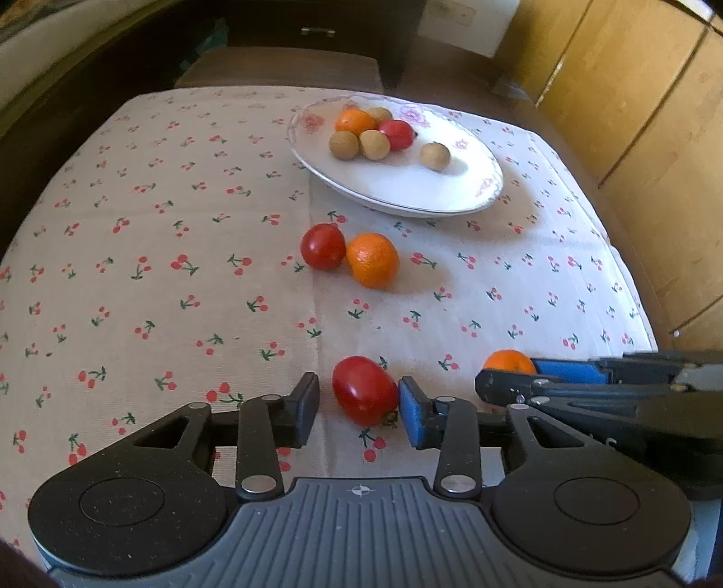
> Out of the white flowered plate near x=407, y=195 and the spot at x=123, y=432, which is closer in?
The spot at x=123, y=432
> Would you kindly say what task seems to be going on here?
It looks as though small round items are being picked up from the table, perhaps to be put on the plate.
> In this picture, how far from the camera is the spot at x=90, y=271? Don't use digits.
One hundred seventy millimetres
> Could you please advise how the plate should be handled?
Gently, keeping it level, please.
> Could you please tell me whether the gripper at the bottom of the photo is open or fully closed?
It is partly open, with a small red tomato-like object between its fingers.
